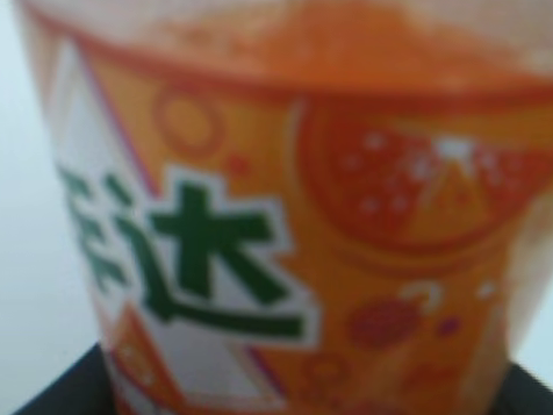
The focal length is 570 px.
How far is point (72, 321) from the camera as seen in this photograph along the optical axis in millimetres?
197

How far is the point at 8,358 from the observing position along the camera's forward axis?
0.186 metres

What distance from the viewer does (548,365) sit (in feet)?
0.618

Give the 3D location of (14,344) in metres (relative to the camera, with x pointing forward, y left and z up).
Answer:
(0.189, 0.085, -0.044)

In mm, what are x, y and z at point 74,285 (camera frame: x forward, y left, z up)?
(211, 73, -28)

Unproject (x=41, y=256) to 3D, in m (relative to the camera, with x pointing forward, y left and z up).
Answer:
(0.220, 0.089, -0.018)

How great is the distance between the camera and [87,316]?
0.655 feet

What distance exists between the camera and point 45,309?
200mm

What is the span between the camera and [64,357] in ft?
0.609

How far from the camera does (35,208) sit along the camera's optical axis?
0.240 m

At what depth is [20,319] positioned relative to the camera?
0.197m

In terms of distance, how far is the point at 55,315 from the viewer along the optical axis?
0.199 metres

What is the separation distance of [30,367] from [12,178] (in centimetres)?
10.4
